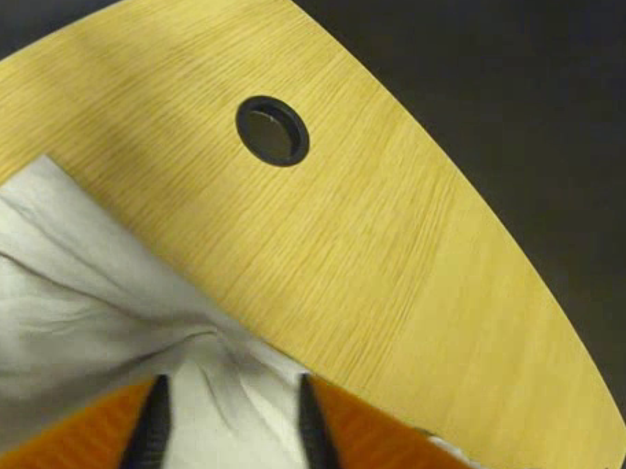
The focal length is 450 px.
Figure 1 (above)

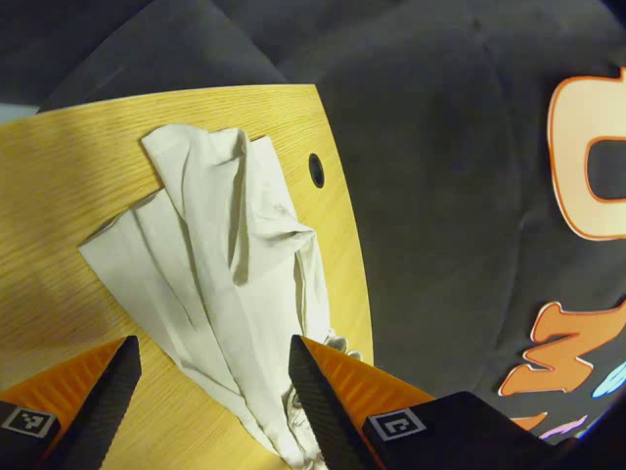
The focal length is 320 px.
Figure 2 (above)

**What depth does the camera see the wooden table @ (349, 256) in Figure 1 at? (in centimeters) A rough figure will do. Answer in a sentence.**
Along the camera's viewing axis, the wooden table @ (349, 256) in Figure 1 is 30 cm out.

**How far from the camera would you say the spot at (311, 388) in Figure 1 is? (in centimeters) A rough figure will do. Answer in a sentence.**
The camera is separated from the spot at (311, 388) in Figure 1 by 14 cm.

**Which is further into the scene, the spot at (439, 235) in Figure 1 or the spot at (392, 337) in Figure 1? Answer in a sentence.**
In terms of distance to the camera, between the spot at (439, 235) in Figure 1 and the spot at (392, 337) in Figure 1 the larger belongs to the spot at (439, 235) in Figure 1.

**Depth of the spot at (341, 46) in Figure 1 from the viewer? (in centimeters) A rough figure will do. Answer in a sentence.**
Looking through the camera, the spot at (341, 46) in Figure 1 is about 36 cm away.

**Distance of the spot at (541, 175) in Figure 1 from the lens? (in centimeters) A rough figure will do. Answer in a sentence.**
The camera is separated from the spot at (541, 175) in Figure 1 by 36 cm.

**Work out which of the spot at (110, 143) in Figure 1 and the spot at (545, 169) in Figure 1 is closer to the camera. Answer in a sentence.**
In the depth comparison of the spot at (110, 143) in Figure 1 and the spot at (545, 169) in Figure 1, the closer one is the spot at (110, 143) in Figure 1.

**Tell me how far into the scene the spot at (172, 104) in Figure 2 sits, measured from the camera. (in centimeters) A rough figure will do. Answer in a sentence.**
From where the picture was taken, the spot at (172, 104) in Figure 2 is about 21 cm away.

